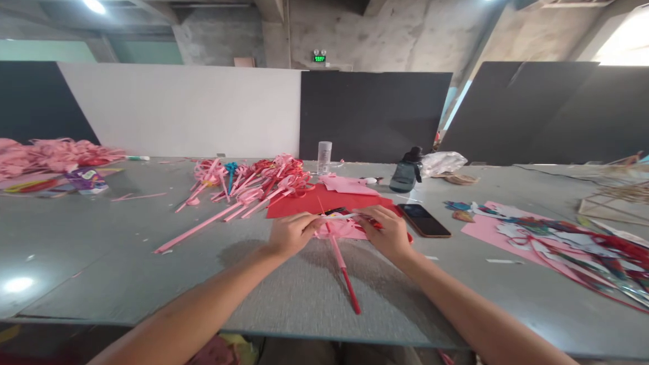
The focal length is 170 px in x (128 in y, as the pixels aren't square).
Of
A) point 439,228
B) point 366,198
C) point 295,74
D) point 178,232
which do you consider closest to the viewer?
point 178,232

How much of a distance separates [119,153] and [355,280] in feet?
5.260

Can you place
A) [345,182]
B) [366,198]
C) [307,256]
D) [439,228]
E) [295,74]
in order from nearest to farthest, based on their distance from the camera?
[307,256]
[439,228]
[366,198]
[345,182]
[295,74]

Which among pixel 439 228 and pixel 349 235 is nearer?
pixel 349 235

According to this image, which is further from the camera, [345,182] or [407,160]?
[345,182]

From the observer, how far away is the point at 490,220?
570 millimetres

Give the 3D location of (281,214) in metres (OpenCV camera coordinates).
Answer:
(-0.131, 0.128, 0.523)

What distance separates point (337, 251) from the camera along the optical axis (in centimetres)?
37.3

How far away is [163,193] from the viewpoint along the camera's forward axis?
1.991ft

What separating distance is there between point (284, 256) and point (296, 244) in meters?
0.034

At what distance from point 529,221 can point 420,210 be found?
1.071 feet

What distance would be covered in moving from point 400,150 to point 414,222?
65.7cm

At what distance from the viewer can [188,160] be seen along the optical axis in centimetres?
98.0

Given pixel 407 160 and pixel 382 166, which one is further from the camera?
pixel 382 166

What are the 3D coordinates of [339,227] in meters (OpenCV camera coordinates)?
(0.039, 0.162, 0.479)

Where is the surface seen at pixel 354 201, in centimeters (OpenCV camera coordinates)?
(10.0, 8.7, 60.8)

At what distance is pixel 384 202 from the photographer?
2.030ft

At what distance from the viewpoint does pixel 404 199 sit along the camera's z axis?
65.9cm

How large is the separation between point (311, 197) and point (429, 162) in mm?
608

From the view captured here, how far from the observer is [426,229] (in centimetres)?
49.5

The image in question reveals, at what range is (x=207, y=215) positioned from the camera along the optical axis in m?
0.497

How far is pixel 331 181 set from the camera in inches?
29.25

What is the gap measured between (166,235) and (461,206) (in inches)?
35.58
